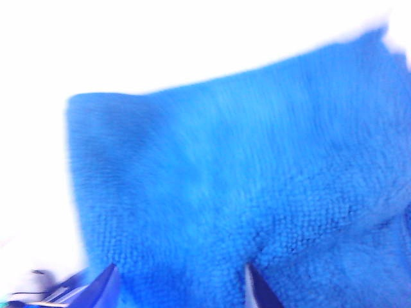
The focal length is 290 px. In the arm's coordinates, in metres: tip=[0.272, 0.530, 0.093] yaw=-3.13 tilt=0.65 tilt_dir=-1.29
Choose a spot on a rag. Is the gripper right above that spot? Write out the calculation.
Rag: pixel (243, 186)
Where the gripper would land: (193, 254)
Offset right in the picture ≈ 0.017 m
Offset up in the picture ≈ 0.025 m
Picture right, in the arm's axes = (cos(yaw), sin(yaw)) = (cos(-3.13), sin(-3.13)) = (-1.000, -0.012)
Picture up, in the arm's axes = (-sin(yaw), cos(yaw)) = (0.012, -1.000)
Move = offset right * picture right + offset up * picture up = 0.017 * (-1.000, -0.012) + 0.025 * (0.012, -1.000) = (-0.017, -0.025) m
New position = tip + move = (0.272, 0.530) + (-0.017, -0.025) = (0.255, 0.505) m
Distance to move = sqrt((-0.017)^2 + (-0.025)^2) = 0.030 m
Lined up (within 0.02 m)? 0.030 >= 0.02, so no
